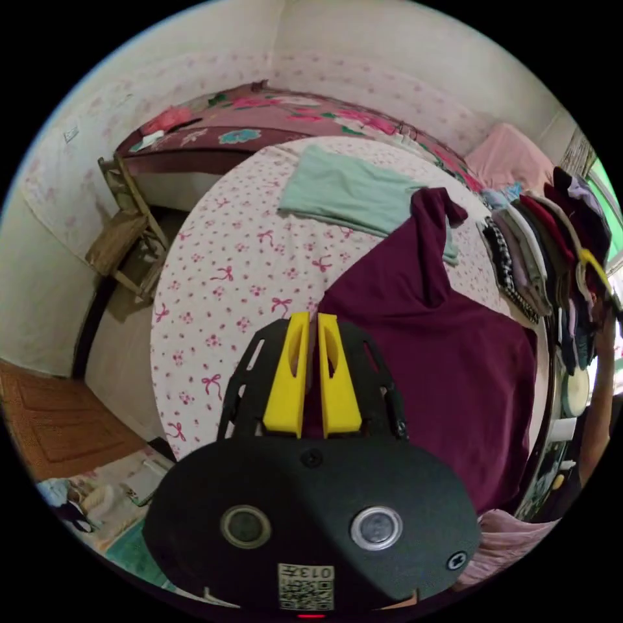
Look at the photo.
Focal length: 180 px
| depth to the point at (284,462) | 4.4 cm |
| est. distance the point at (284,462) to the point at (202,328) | 19.2 cm |
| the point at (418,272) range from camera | 25.0 cm |
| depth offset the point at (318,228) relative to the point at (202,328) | 6.8 cm |
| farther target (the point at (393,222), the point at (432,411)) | the point at (393,222) |
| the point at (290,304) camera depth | 21.6 cm |
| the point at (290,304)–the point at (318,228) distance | 13.0 cm |
